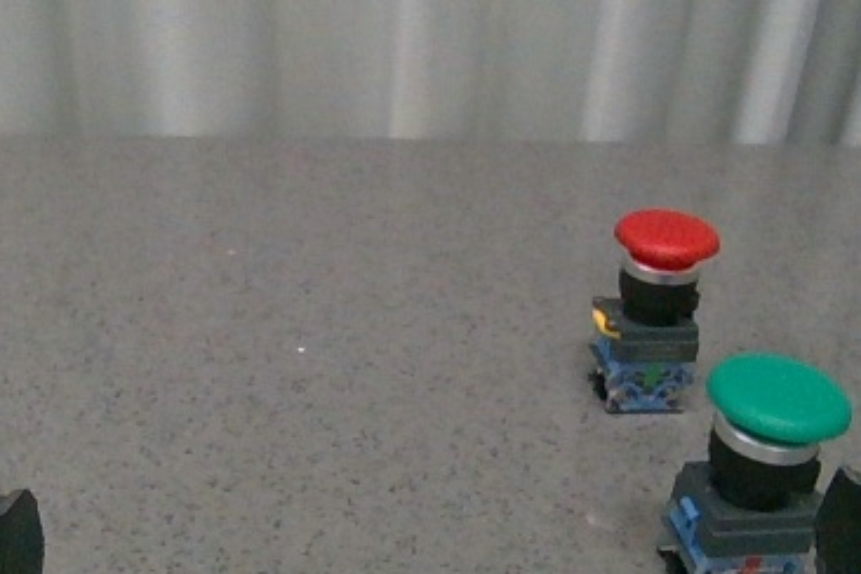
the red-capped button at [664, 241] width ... 4 cm
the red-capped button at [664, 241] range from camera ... 35 cm
